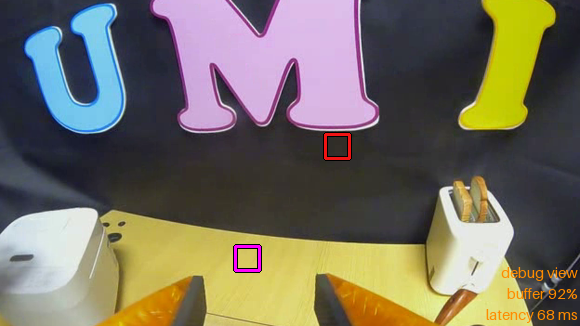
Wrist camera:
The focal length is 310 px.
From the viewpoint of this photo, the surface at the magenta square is 651 mm away.
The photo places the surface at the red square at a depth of 535 mm.
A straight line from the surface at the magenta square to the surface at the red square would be 355 mm long.
